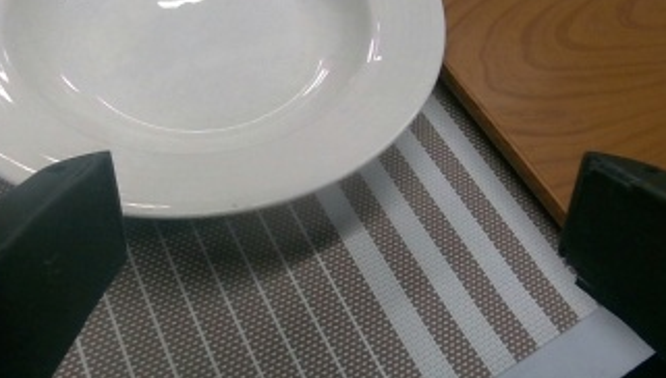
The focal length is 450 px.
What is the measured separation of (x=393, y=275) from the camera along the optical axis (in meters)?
0.17

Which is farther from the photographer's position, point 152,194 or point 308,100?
point 308,100

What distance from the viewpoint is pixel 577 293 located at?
0.602ft

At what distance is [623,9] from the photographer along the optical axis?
0.27 metres

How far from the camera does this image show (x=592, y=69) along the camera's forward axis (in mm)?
242

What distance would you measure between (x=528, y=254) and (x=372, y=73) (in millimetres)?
99

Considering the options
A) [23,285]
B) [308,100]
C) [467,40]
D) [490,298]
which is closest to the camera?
[23,285]

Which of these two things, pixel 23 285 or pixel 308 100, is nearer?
pixel 23 285

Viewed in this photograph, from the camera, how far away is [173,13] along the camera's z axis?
0.715 ft

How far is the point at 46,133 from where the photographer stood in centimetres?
15.2

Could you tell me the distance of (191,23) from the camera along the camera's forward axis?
21.6 centimetres

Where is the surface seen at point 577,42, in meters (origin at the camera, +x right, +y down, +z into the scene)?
(0.132, -0.079, 0.251)

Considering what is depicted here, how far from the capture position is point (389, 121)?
171 millimetres

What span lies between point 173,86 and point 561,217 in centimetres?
17.5

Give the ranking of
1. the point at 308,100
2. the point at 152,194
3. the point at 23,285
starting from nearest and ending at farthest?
the point at 23,285, the point at 152,194, the point at 308,100

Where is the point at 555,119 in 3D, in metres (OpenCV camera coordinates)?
(0.107, -0.033, 0.223)

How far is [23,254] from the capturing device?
0.197 feet

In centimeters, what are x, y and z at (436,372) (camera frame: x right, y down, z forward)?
(3.7, 6.6, 15.9)

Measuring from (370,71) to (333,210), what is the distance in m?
0.06

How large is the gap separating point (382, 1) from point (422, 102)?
0.06 m

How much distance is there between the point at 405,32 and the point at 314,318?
0.13 m

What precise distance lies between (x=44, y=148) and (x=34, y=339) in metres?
0.11
